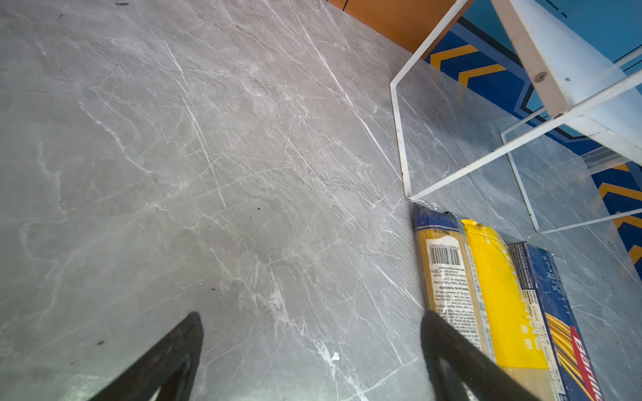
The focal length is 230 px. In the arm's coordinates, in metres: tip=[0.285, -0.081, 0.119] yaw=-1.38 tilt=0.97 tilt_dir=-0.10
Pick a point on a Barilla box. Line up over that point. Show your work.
Barilla box: at (538, 274)
Where the gripper would land: (259, 320)
Error right in the picture ≈ 0.343 m
Error up in the picture ≈ 0.043 m
Picture right, in the arm's axes = (cos(yaw), sin(yaw)) = (cos(-1.38), sin(-1.38)) = (0.190, -0.982)
Picture up, in the arm's axes = (-sin(yaw), cos(yaw)) = (0.982, 0.190)
Move = error right × picture right + error up × picture up = 0.343 × (0.190, -0.982) + 0.043 × (0.982, 0.190) = (0.107, -0.329) m
New position = tip + move = (0.285, -0.081) + (0.107, -0.329) = (0.392, -0.410) m
Length of the move = √(0.107² + (-0.329)²) = 0.346 m
Lined up before the move (within 0.02 m)? 0.346 ≥ 0.02, so no
